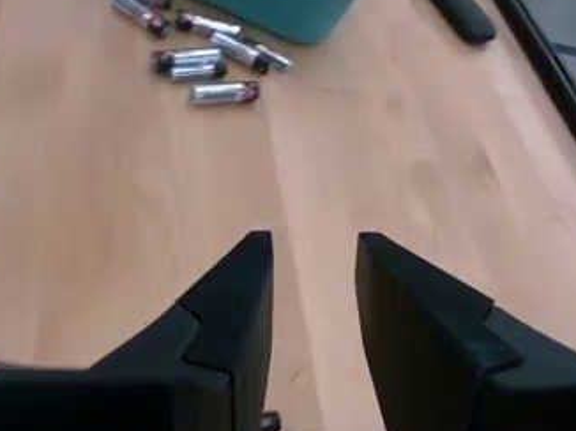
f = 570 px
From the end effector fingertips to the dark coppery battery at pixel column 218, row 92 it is 29.9 cm.
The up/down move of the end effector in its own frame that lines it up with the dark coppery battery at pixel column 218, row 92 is 4.6 cm down.
